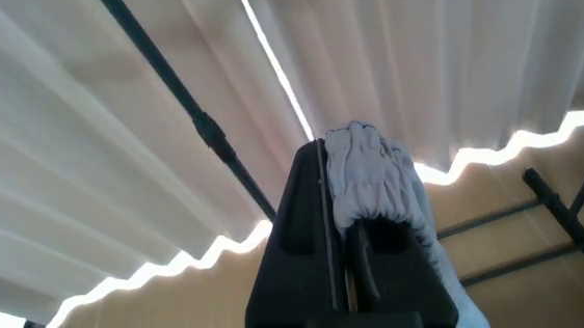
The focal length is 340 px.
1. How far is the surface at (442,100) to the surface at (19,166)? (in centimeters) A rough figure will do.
113
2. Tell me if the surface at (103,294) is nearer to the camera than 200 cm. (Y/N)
Y
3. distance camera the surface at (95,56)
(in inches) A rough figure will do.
27
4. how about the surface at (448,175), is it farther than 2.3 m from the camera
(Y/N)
N
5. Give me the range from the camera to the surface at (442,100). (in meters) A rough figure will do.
0.94
